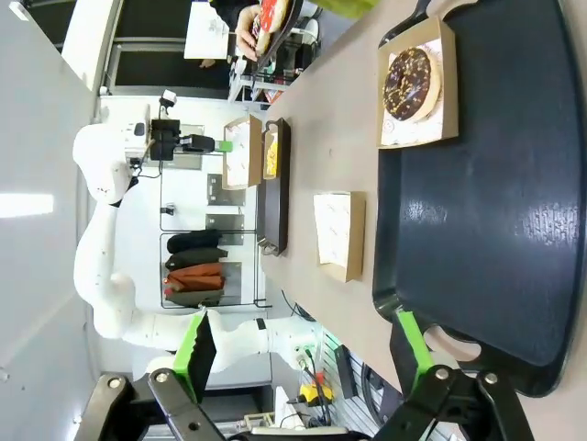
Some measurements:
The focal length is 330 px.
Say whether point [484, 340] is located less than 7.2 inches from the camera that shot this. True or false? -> False.
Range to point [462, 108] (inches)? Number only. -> 12.2
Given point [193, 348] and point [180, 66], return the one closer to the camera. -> point [193, 348]
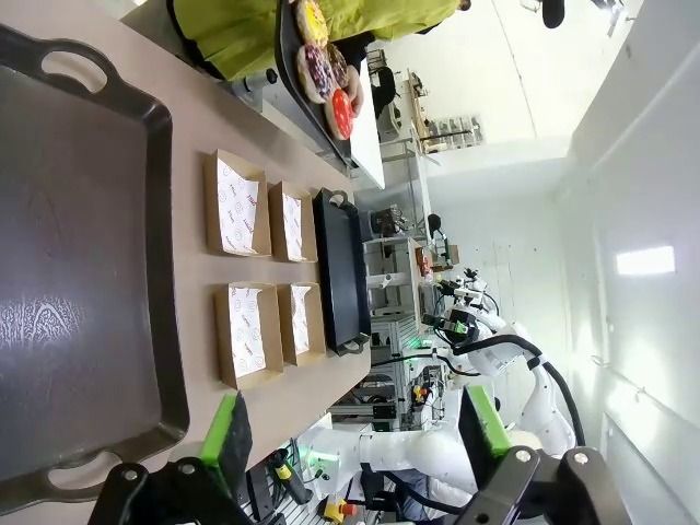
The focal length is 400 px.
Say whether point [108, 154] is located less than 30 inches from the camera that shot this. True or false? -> True.
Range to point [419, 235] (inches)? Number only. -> 132.0
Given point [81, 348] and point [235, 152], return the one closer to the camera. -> point [81, 348]
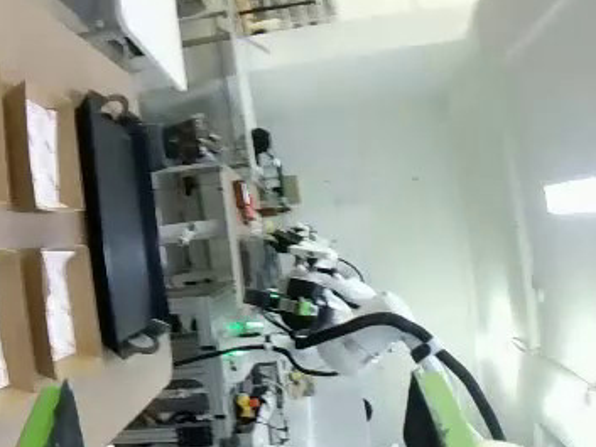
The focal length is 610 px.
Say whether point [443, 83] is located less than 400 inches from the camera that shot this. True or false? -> True.
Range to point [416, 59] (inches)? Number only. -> 175.2
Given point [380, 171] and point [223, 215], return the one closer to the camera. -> point [223, 215]
